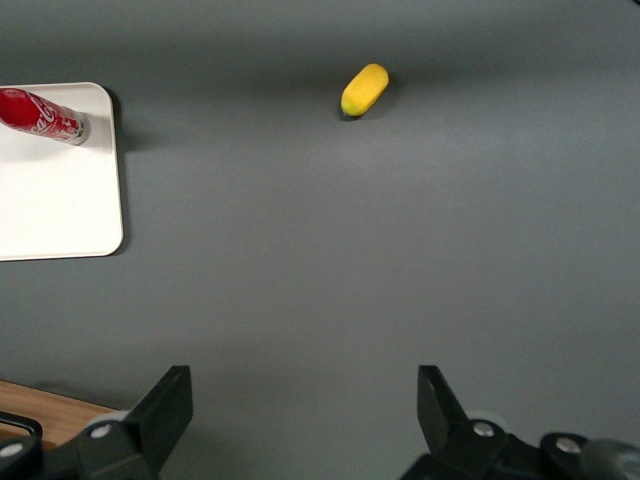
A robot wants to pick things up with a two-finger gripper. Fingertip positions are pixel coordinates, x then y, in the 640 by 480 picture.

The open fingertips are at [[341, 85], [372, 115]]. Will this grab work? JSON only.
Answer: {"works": true}

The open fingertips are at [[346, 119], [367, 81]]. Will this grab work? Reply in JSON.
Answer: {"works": false, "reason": "finger_hits_object"}

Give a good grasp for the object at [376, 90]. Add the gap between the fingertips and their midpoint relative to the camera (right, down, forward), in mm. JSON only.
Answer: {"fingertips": [[347, 78], [378, 107]], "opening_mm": 64, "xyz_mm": [58, -222, 580]}

